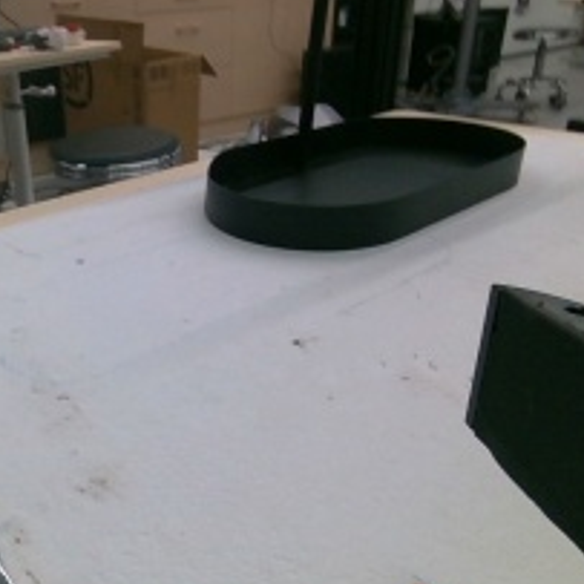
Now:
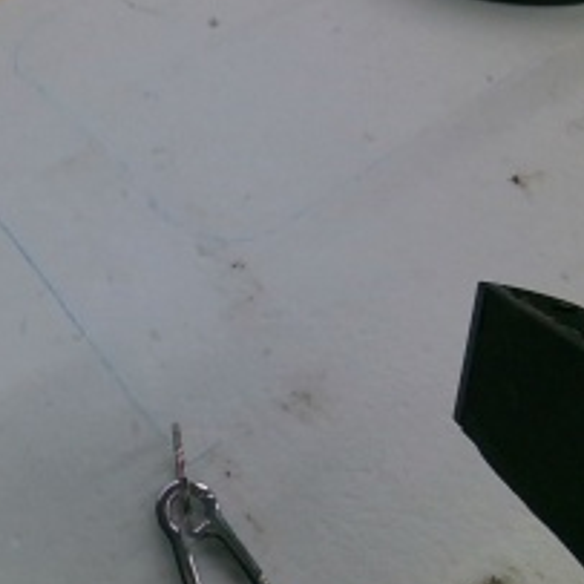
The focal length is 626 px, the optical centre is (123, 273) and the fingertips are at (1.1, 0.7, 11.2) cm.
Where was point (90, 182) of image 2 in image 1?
out of view
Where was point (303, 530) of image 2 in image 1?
[77, 580]
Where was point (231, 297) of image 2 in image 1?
[52, 418]
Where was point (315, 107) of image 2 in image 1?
[146, 305]
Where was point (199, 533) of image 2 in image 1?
out of view
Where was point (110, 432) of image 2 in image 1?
out of view
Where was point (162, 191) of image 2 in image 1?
[12, 354]
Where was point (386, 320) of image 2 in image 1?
[181, 430]
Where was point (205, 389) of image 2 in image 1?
[13, 480]
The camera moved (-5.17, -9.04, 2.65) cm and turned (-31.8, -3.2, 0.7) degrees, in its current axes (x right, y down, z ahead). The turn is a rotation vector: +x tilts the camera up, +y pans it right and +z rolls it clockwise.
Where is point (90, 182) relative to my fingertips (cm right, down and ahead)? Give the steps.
Same point in image 1: out of view, so can't triangulate
Depth by eye ~ 25.2 cm
Right of the camera = (x - centre x) * depth / focal length = (90 - 123) * 25.2 / 626 = -1.3 cm
Down from the camera = (y - centre y) * depth / focal length = (182 - 273) * 25.2 / 626 = -3.7 cm
From the fingertips = (right, down, depth) - fingertips = (-1.3, -3.7, 25.2) - (1.1, 0.7, 11.2) = (-2.4, -4.4, 14.0) cm
Between the fingers? no
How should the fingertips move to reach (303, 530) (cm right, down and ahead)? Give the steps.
Same point in image 1: (77, 580)
Lens distortion: small
Corrected for the turn = (77, 580) rotated by (31.8, 3.2, -0.7) degrees = (117, 211)
Disparity in y = 211 - 530 = -319 px
Pixels from centre = 211 - 273 = -62 px
Depth = (focal length * move down - pixels from centre * move ahead) / disparity = (626 * (-9.04) - (-62) * 2.65) / (-319) = (-5659.04 - (-164.3)) / (-319) = -5494.74 / (-319) = 17.2 cm
Right of the camera = (x - centre x) * depth / focal length = (303 - 123) * 17.2 / 626 = 4.9 cm
Down from the camera = (y - centre y) * depth / focal length = (530 - 273) * 17.2 / 626 = 7.1 cm
From the fingertips = (right, down, depth) - fingertips = (4.9, 7.1, 17.2) - (1.1, 0.7, 11.2) = (3.8, 6.4, 6.0) cm
Between the fingers? no
